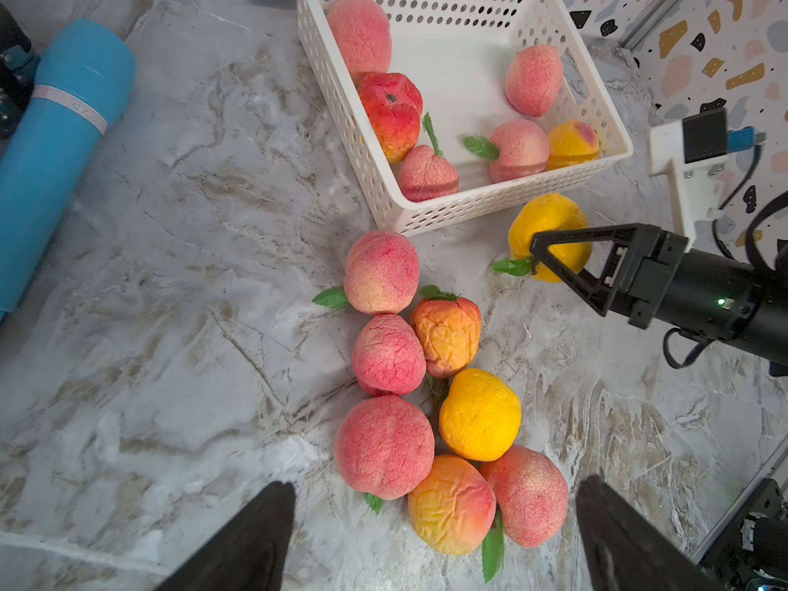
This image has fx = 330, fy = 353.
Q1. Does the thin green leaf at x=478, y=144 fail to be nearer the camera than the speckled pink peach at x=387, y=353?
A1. yes

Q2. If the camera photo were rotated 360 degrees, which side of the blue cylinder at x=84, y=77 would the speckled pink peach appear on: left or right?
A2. right

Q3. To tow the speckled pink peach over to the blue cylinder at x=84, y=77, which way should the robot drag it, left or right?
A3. left

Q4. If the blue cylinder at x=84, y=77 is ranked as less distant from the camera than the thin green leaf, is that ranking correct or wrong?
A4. correct

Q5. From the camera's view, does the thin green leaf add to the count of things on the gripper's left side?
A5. no

